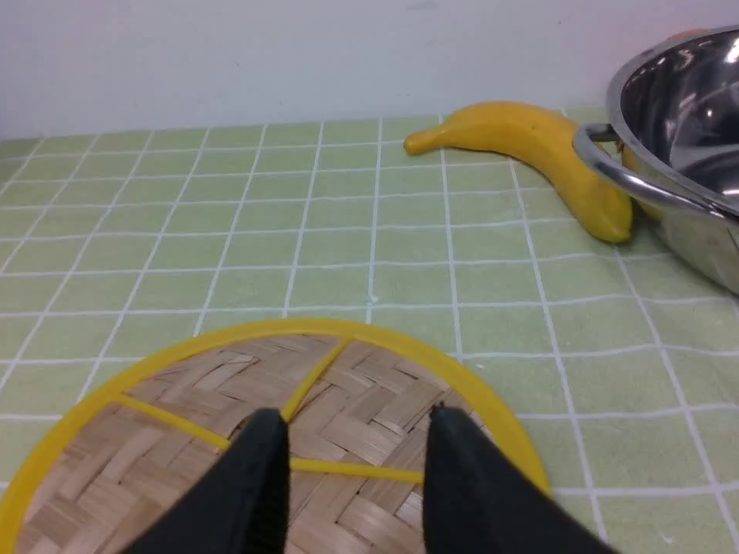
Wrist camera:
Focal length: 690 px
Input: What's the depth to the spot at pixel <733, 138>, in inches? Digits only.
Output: 17.6
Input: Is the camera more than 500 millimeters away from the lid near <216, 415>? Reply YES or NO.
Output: NO
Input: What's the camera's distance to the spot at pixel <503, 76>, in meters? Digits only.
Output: 0.515
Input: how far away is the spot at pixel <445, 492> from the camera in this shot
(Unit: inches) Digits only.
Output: 3.9
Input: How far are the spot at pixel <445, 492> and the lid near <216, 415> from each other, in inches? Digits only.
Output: 8.1
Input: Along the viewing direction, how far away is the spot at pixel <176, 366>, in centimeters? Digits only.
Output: 31.4
